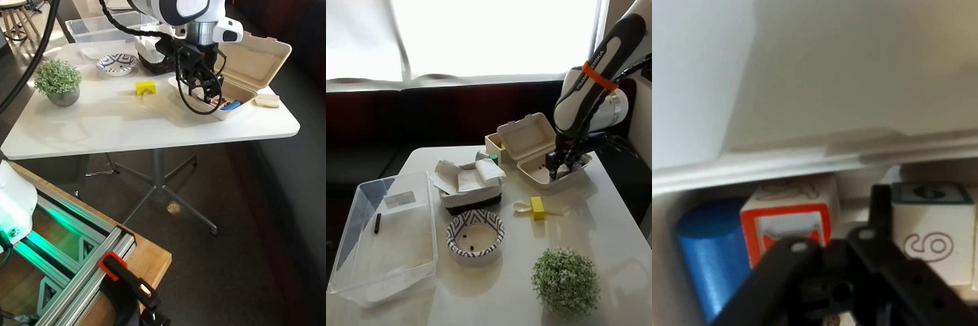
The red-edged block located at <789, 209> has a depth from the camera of 0.14 m.
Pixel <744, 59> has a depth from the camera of 0.16 m.
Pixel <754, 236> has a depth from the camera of 0.15 m.
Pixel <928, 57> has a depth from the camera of 0.15 m.
